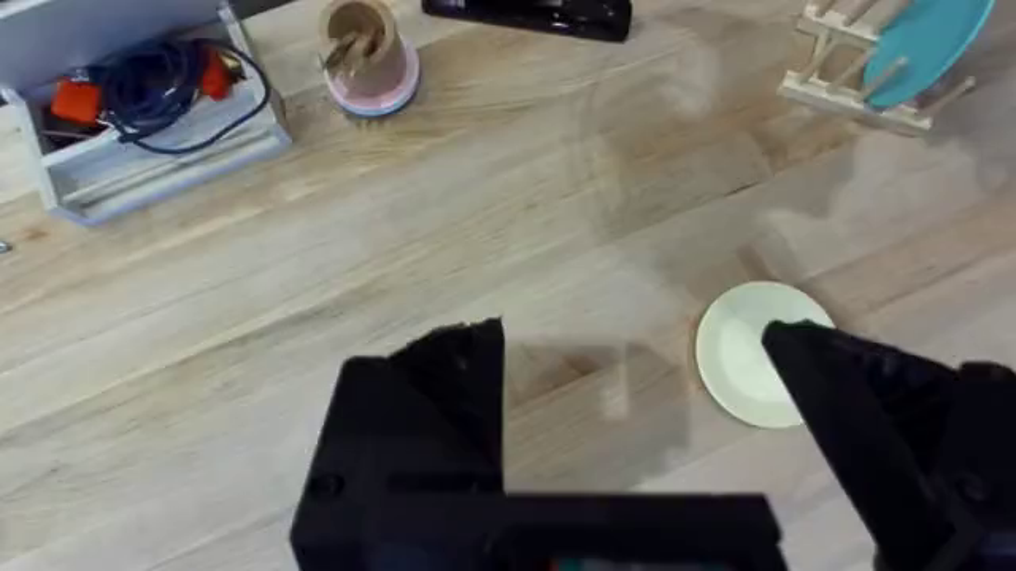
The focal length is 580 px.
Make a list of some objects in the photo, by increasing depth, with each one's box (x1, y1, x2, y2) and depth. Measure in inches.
orange plastic object: [200, 48, 232, 102], 17.6 in
turquoise plate: [864, 0, 995, 108], 17.6 in
brown cup: [321, 0, 406, 97], 17.7 in
dark blue cable: [102, 40, 271, 155], 17.8 in
orange plastic object: [51, 78, 102, 125], 17.9 in
white plate: [695, 282, 833, 428], 17.9 in
white wooden box: [3, 3, 292, 225], 18.5 in
pink saucer: [324, 36, 421, 117], 19.1 in

